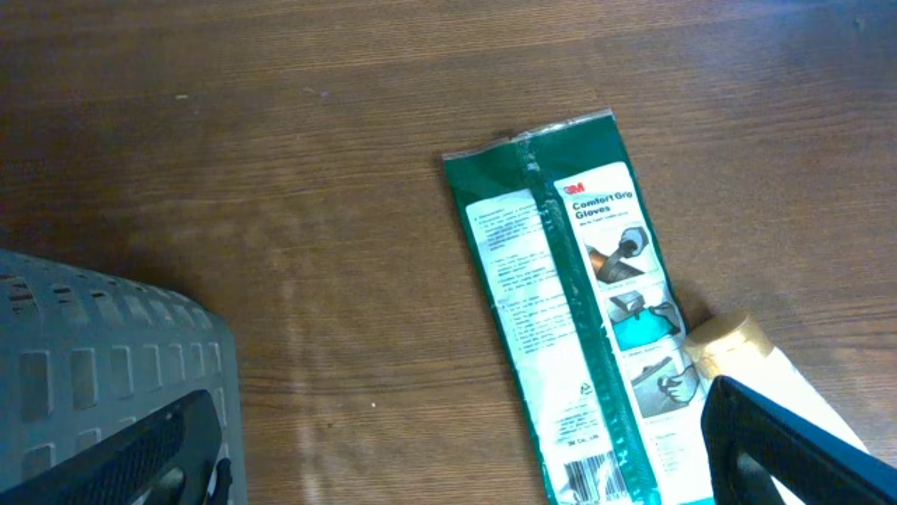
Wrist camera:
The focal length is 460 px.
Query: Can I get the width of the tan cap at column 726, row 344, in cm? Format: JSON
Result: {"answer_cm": 4.8}
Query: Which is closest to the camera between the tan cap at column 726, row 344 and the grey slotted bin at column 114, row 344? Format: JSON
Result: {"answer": "grey slotted bin"}
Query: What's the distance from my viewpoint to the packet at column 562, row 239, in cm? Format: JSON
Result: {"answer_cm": 33.9}
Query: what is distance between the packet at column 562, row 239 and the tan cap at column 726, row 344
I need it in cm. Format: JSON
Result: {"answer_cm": 12.7}
